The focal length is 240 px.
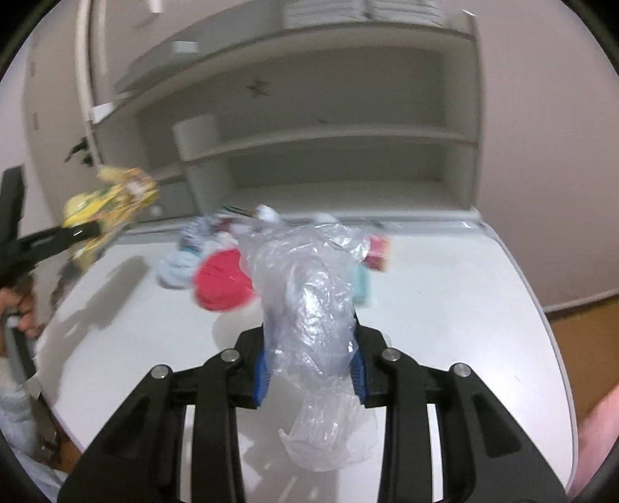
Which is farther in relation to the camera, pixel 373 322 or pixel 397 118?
pixel 397 118

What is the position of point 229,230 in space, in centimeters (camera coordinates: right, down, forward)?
(-12.0, -3.4, 33.7)

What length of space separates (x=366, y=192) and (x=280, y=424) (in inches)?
15.19

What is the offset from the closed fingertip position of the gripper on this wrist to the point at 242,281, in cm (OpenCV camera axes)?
(-7.1, -0.8, 10.9)

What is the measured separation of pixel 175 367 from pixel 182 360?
0.011 m

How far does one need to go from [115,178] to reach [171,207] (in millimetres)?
236

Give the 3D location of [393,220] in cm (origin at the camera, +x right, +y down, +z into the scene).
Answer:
(12.2, -4.9, 33.0)

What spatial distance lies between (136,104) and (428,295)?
0.631 meters

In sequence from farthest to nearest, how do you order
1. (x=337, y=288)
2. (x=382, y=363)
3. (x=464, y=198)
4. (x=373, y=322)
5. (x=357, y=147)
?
(x=357, y=147), (x=464, y=198), (x=373, y=322), (x=337, y=288), (x=382, y=363)

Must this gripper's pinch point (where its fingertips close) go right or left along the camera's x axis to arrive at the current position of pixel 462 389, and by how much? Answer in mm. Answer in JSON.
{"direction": "right", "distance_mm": 45}

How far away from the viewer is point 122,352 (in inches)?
7.62

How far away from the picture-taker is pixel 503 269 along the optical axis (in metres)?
0.216

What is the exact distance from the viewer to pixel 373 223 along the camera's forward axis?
332 millimetres

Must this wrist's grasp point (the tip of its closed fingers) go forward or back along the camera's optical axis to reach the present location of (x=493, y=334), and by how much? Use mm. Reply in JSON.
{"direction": "forward", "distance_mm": 30}

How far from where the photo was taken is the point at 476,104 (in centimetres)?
22.1

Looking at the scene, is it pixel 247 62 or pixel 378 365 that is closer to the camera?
pixel 378 365

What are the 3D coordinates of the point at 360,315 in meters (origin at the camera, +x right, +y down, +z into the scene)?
(0.046, 0.056, 0.209)

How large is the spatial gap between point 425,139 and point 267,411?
1.168 ft

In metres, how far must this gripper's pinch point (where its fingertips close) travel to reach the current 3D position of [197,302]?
0.179

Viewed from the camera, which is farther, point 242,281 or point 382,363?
point 242,281

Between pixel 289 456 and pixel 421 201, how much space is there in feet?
1.291

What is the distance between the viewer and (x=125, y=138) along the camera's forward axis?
1.330ft

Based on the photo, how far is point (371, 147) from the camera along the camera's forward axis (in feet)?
1.389

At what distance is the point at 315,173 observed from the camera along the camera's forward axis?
477 millimetres

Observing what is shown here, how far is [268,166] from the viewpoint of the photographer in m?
0.482

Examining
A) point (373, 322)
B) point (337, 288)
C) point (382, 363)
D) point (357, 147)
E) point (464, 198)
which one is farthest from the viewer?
point (357, 147)

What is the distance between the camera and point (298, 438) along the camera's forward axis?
0.099 meters
